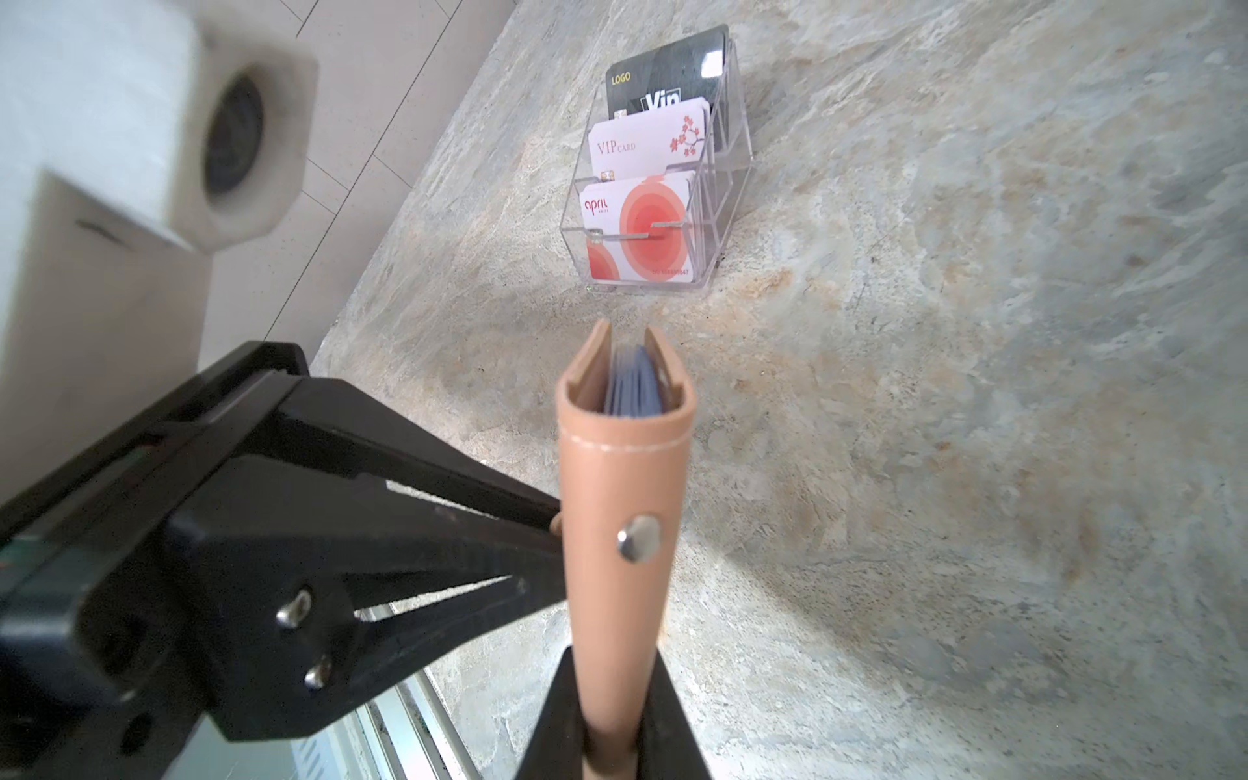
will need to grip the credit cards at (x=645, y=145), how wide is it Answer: 3.9 cm
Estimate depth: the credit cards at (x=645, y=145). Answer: 27.7 cm
